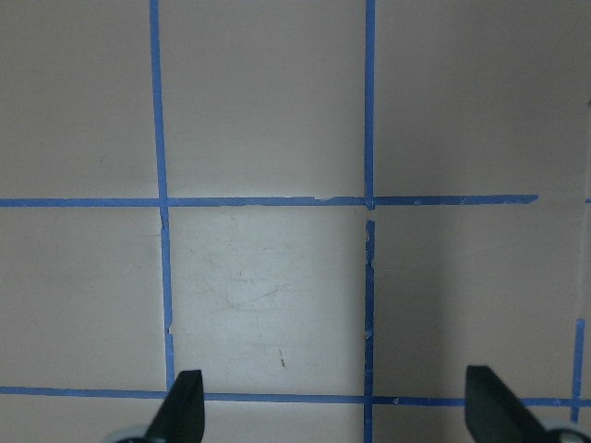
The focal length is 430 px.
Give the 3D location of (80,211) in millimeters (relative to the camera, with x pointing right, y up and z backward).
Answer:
(-261, 14, -514)

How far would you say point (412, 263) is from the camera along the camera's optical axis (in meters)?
0.50

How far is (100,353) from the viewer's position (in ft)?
1.74

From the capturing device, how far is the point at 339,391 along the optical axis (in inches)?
20.35

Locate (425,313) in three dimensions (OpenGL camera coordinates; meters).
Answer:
(0.148, -0.105, -0.501)

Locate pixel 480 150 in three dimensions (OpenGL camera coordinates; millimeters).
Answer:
(204, 81, -478)

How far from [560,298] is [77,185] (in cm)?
57.9

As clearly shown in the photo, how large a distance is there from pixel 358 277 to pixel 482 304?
5.73 inches

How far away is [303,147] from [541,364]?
0.38 metres

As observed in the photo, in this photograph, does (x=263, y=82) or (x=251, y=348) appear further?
(x=251, y=348)

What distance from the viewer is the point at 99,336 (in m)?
0.53

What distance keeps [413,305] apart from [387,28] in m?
0.31

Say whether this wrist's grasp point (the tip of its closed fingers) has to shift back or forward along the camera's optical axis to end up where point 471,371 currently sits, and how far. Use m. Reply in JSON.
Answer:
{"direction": "back", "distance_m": 0.019}

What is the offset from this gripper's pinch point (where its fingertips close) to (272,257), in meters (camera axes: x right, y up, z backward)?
(-0.042, 0.017, -0.345)

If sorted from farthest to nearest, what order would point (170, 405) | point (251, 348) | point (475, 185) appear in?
point (251, 348) > point (475, 185) > point (170, 405)

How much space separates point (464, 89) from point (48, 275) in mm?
536

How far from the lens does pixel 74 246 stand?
1.701 ft

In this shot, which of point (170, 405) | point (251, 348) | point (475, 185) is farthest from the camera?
point (251, 348)

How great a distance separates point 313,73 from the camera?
1.576 feet

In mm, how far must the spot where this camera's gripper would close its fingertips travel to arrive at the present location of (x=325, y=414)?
402

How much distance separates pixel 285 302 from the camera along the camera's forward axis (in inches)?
20.06

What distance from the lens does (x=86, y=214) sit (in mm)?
513

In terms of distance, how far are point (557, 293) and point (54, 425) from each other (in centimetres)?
63.5

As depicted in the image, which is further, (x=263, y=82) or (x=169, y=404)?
(x=263, y=82)

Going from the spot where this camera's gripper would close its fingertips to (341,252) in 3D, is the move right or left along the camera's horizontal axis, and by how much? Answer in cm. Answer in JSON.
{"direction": "right", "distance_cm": 3.8}

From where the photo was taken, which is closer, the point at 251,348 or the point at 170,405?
the point at 170,405

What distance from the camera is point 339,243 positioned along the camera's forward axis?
49.8 cm
